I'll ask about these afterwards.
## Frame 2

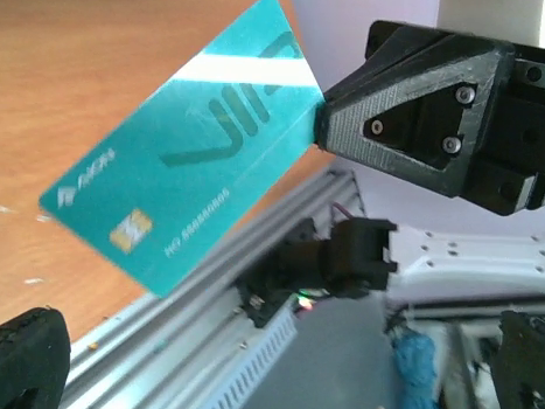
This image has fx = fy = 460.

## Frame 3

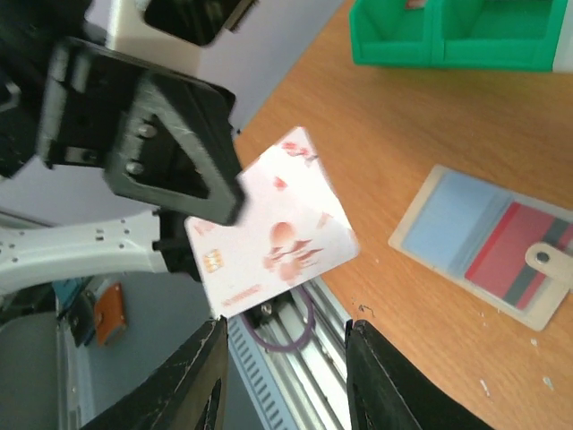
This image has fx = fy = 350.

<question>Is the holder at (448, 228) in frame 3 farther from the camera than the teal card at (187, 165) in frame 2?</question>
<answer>Yep</answer>
